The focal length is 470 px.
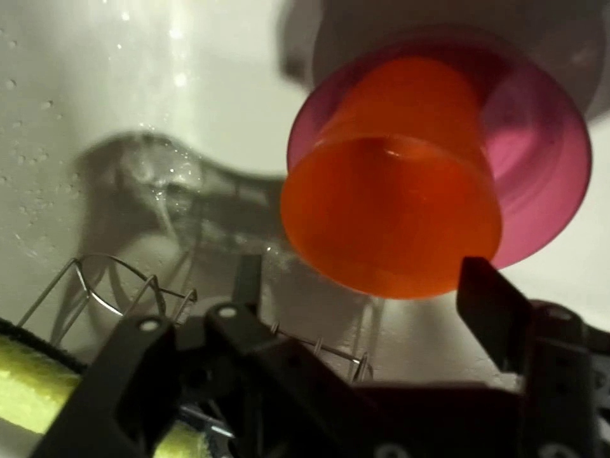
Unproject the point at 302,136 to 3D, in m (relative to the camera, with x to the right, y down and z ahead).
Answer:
(-0.001, -0.039, 0.199)

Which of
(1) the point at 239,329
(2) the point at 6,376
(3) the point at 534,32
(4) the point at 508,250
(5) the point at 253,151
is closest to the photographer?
(1) the point at 239,329

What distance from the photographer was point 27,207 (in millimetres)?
244

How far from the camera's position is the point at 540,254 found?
26.5cm

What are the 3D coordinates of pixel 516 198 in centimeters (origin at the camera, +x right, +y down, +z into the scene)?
(9.8, -1.4, 22.4)

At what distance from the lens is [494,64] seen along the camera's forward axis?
0.186m

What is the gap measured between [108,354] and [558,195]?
0.181 metres

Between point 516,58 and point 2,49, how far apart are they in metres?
0.212

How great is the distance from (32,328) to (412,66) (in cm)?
24.2

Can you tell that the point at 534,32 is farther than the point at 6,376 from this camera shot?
Yes

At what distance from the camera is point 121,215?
1.003 ft

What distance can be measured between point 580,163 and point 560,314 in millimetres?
81

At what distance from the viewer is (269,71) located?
23.4 centimetres

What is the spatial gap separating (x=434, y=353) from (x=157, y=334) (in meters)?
0.226

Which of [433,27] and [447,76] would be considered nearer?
[447,76]

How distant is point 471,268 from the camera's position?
15.8 centimetres

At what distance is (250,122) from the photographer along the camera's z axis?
0.847ft

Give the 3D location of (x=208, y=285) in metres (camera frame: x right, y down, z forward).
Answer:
(-0.065, 0.038, 0.310)

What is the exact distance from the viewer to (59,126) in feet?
0.794

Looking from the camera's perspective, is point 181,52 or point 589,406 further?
point 181,52

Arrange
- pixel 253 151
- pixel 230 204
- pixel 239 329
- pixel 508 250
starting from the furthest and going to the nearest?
1. pixel 230 204
2. pixel 253 151
3. pixel 508 250
4. pixel 239 329

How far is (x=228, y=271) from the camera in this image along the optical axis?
314 millimetres

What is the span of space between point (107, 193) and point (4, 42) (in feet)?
0.372
